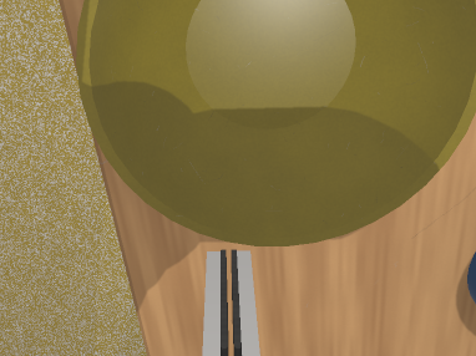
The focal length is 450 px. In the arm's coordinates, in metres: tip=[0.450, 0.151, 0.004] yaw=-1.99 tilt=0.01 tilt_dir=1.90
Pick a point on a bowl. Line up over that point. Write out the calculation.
Bowl: at (284, 44)
Where the gripper would land: (228, 205)
Gap right in the picture ≈ 0.017 m
Gap up in the picture ≈ 0.043 m
Picture right, in the arm's axes = (cos(yaw), sin(yaw)) = (cos(-1.99), sin(-1.99)) = (-0.407, -0.913)
Picture up, in the arm's axes = (-sin(yaw), cos(yaw)) = (0.913, -0.407)
Move = gap right × picture right + gap up × picture up = 0.017 × (-0.407, -0.913) + 0.043 × (0.913, -0.407) = (0.032, -0.033) m
Target = tip + move = (0.450, 0.151) + (0.032, -0.033) = (0.482, 0.118) m
Distance to move = √(0.032² + (-0.033)²) = 0.046 m
Lined up already (within 0.02 m)? 0.046 ≥ 0.02, so no
